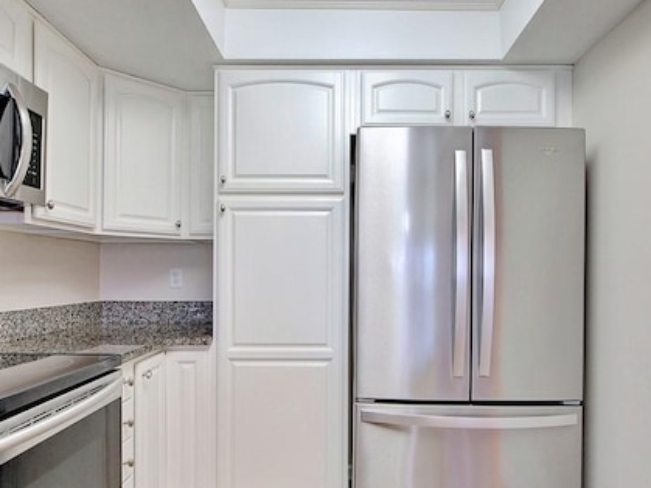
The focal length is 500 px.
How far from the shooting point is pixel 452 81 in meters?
2.24

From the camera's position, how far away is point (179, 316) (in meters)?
2.77

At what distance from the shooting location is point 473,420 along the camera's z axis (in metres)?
1.85

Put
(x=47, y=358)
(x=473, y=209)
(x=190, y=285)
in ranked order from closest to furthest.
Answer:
1. (x=47, y=358)
2. (x=473, y=209)
3. (x=190, y=285)

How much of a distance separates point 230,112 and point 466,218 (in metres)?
1.13

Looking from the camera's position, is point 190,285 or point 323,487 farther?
point 190,285

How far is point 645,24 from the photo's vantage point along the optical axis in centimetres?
170

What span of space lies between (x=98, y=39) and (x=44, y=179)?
0.63 metres

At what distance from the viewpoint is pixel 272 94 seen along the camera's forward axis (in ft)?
7.38

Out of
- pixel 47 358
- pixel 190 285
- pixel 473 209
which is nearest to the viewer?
pixel 47 358

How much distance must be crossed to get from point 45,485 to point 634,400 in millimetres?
1870

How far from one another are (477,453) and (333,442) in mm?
620

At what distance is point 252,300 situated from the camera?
2189 mm

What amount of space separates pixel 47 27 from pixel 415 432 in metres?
2.03

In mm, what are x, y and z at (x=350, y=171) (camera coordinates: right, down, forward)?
(114, -318, 2243)

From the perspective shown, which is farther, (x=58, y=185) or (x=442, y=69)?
(x=442, y=69)

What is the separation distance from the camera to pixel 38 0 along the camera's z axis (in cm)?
176

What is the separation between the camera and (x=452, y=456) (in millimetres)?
1868

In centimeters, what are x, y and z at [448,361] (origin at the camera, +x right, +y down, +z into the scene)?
(47, 45, 188)

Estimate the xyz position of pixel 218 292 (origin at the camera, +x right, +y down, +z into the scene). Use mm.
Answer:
(-468, 218, 2198)

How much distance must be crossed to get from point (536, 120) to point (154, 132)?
1772 mm

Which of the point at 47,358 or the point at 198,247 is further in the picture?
the point at 198,247

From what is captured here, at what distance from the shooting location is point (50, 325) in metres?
2.30
